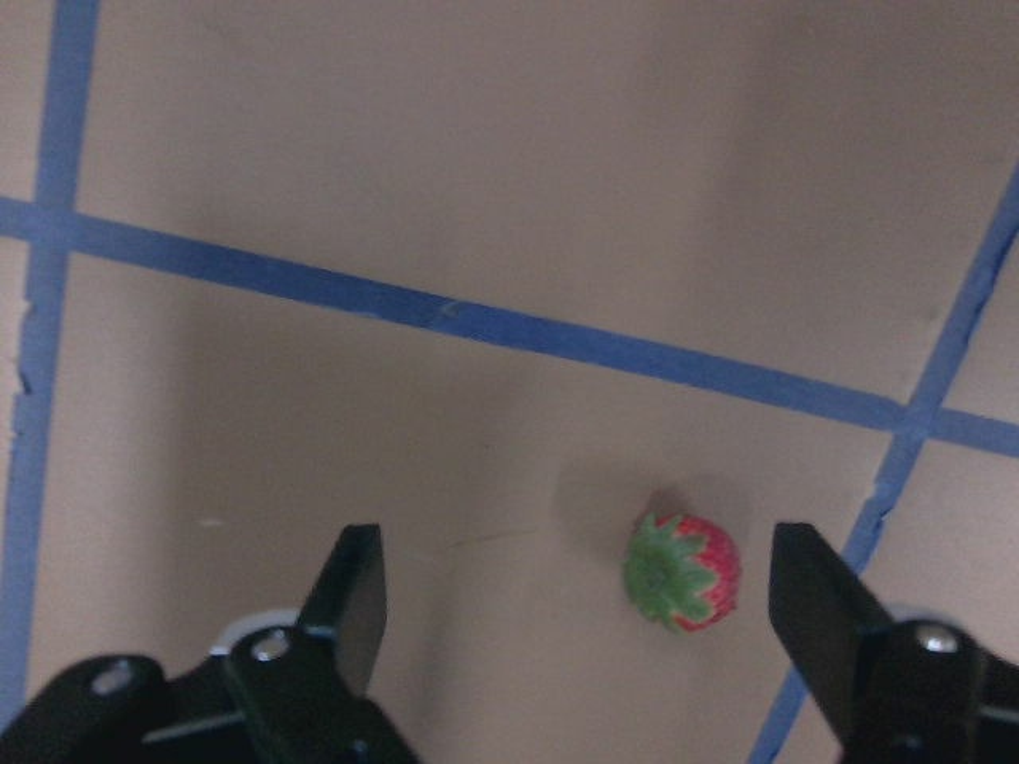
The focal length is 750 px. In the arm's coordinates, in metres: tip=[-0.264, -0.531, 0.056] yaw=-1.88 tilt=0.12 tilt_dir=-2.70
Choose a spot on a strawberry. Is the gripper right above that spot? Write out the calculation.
Strawberry: pixel (680, 573)
Going straight down, the gripper lands at: (551, 462)
Error right in the picture ~ 0.030 m
Error up in the picture ~ -0.022 m
Picture right, in the arm's axes = (cos(yaw), sin(yaw)) = (cos(-1.88), sin(-1.88)) = (-0.304, -0.953)
Picture up, in the arm's axes = (-sin(yaw), cos(yaw)) = (0.953, -0.304)
Move = error right * picture right + error up * picture up = 0.030 * (-0.304, -0.953) + (-0.022) * (0.953, -0.304) = (-0.030, -0.022) m
New position = tip + move = (-0.264, -0.531) + (-0.030, -0.022) = (-0.294, -0.553) m
Distance to move = sqrt((-0.030)**2 + (-0.022)**2) = 0.037 m
Lined up (within 0.02 m)? 0.037 >= 0.02, so no
